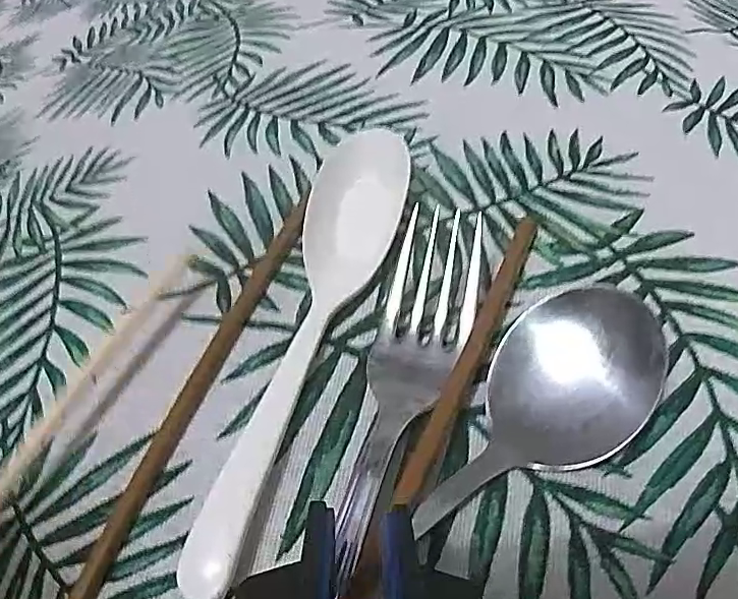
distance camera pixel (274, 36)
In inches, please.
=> Approximately 13.0 inches.
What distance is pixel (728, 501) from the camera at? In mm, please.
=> Roughly 130 millimeters.
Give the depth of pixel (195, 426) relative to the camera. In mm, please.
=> The depth is 168 millimeters.
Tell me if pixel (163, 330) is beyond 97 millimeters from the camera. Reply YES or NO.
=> YES
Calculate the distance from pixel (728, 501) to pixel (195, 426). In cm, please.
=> Straight line: 14.3 centimeters.
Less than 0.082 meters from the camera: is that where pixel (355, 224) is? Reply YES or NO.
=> NO
